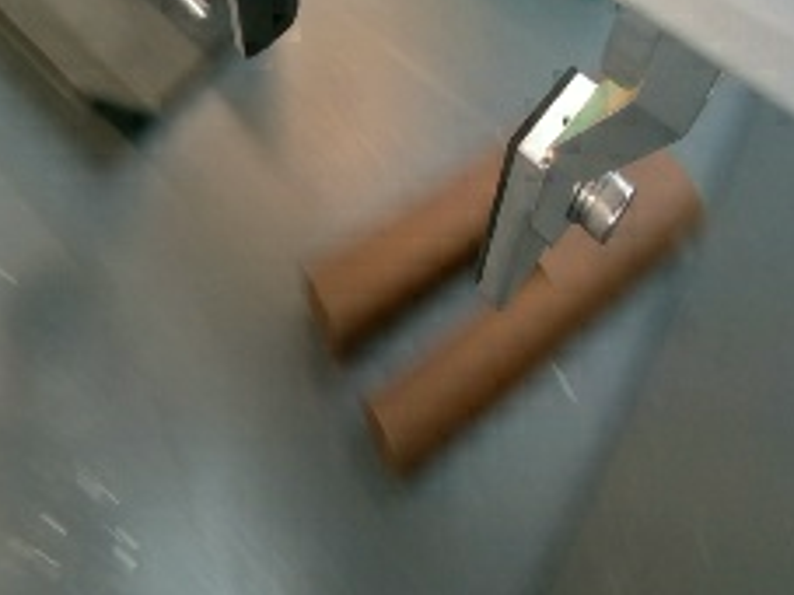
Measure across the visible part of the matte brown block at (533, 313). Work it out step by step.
True size ≈ 15.0 cm
Opposite edges: (381, 449), (687, 177)
Size in the image = √((687 − 381)² + (449 − 177)²) = 409 px
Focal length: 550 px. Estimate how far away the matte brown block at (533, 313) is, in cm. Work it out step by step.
Depth = focal length × true size / size in the image = 550 × 15.0 / 409 = 20.2 cm
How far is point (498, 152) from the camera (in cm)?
22.4
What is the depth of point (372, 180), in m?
0.240
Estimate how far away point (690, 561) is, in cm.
14.9
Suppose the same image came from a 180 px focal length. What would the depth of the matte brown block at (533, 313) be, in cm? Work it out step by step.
Depth = focal length × true size / size in the image = 180 × 15.0 / 409 = 6.6 cm
